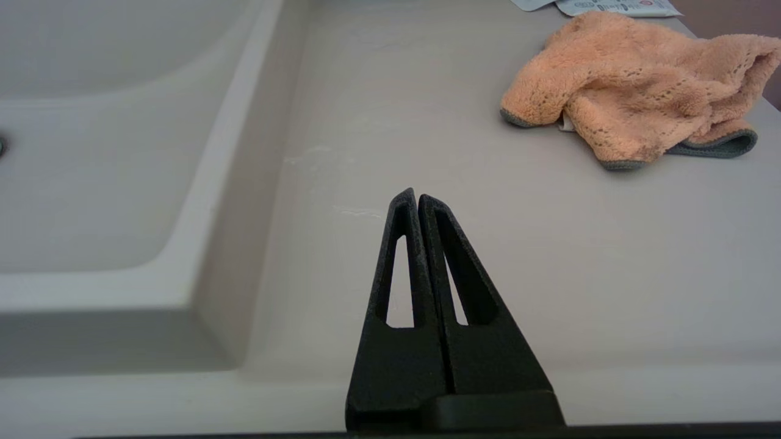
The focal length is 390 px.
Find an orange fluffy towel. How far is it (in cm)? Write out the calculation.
Location: (655, 90)
Edges: (517, 76), (746, 112)
Size in pixels = sqrt((746 - 517)^2 + (112 - 76)^2) = 232 px
Physical size ≈ 15.1 cm
Depth = focal length * physical size / size in pixels = 390 * 15.1 / 232 = 25.4 cm
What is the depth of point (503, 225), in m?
0.228
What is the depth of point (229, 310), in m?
0.168
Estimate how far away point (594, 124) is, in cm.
25.2
